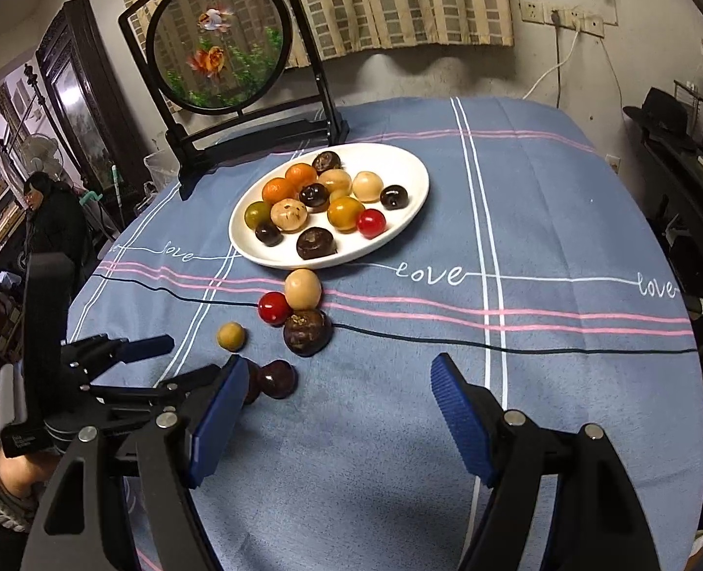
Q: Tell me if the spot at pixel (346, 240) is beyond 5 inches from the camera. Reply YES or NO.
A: YES
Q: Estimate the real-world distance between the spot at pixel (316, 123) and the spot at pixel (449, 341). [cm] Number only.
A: 44.6
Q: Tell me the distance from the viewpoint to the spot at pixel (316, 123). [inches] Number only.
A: 19.1
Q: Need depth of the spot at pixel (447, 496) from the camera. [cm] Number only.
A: 15.4
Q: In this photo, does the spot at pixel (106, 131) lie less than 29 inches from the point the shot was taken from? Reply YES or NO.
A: NO
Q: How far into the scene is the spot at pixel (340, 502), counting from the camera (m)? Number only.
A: 0.166
